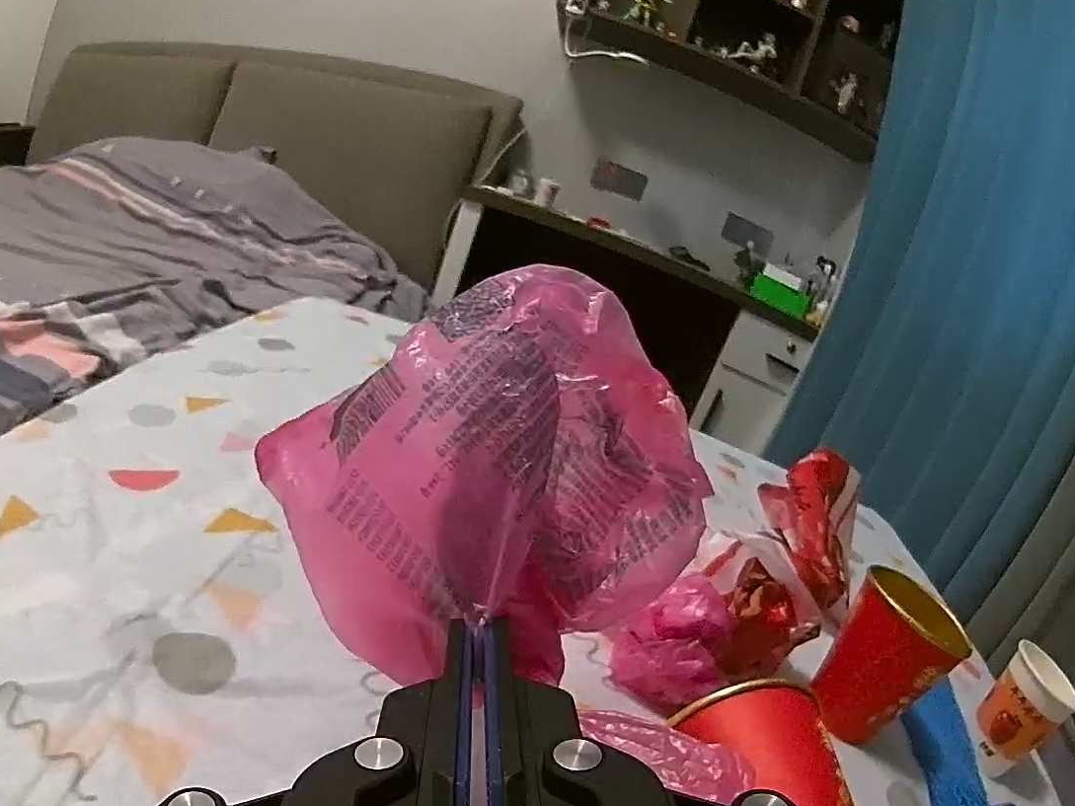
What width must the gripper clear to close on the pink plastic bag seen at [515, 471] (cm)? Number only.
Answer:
10.2
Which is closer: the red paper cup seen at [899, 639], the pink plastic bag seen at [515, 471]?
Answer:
pink plastic bag
